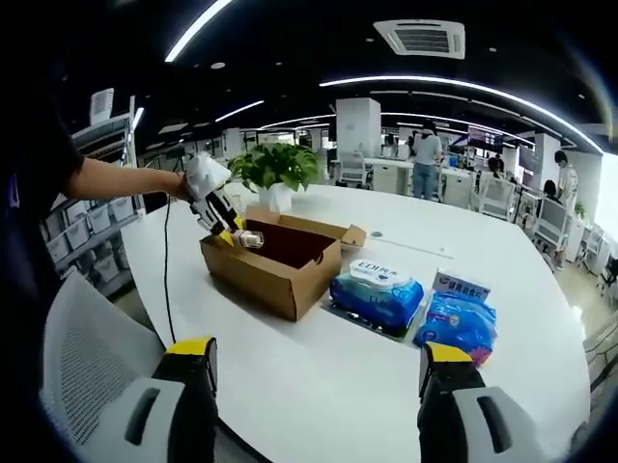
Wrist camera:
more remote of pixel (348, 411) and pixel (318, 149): Pixel (318, 149).
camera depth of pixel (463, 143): 4.3 m.
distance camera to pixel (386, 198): 1.0 m.
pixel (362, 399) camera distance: 0.2 m.
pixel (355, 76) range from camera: 3.0 m.
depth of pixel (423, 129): 2.2 m.
